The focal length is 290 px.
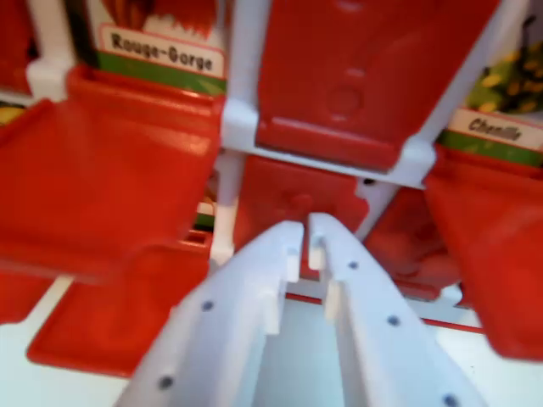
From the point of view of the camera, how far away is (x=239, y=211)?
6.6 centimetres

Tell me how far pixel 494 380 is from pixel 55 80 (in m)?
0.151

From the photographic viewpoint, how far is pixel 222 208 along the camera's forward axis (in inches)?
2.72

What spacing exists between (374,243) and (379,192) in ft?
0.051

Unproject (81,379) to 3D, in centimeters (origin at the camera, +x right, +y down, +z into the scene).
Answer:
(-6.2, 5.9, 9.3)

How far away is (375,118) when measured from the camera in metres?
0.047

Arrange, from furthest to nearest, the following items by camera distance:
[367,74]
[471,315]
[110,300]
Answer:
[471,315] > [110,300] > [367,74]

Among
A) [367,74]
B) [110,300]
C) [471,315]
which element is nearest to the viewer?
[367,74]

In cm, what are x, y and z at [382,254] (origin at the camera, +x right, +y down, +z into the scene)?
(2.6, 1.4, 7.1)

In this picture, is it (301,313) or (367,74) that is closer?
(367,74)

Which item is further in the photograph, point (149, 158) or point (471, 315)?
point (471, 315)

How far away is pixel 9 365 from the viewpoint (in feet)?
0.299

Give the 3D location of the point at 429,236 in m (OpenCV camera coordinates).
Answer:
(0.034, 0.009, 0.065)

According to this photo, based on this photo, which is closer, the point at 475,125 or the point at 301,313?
the point at 475,125

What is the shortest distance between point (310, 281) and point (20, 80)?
3.16 inches

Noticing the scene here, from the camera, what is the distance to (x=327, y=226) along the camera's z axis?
0.205 feet

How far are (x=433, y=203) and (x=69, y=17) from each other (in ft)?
0.216

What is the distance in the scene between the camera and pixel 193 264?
73 mm

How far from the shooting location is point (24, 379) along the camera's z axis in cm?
9.1

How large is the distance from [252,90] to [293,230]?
0.099 ft

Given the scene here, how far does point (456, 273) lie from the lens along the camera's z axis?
0.238 feet

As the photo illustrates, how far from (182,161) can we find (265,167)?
16 millimetres

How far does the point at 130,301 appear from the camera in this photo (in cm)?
6.3
